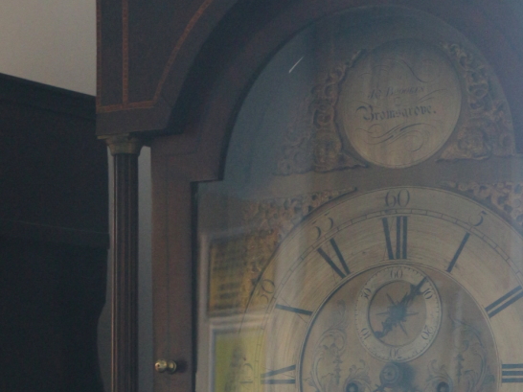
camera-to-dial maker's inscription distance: 1.55 m
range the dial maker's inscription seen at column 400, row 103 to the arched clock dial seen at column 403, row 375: 0.22 m
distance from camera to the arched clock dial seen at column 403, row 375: 1.54 m
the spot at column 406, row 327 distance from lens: 1.54 m
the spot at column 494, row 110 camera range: 1.50 m
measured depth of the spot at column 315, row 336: 1.58 m
